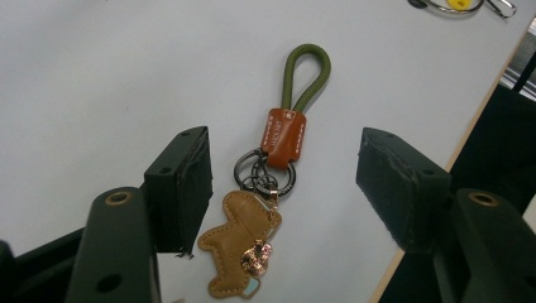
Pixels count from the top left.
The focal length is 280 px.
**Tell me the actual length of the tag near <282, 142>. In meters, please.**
Somewhere around 0.04 meters.

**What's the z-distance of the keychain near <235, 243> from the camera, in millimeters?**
Close to 152 millimeters.

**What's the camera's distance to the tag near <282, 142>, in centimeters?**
Somewhere near 17 centimeters.

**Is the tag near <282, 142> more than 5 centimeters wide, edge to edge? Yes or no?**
no

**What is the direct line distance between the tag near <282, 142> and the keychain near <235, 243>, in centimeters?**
Approximately 7 centimeters.

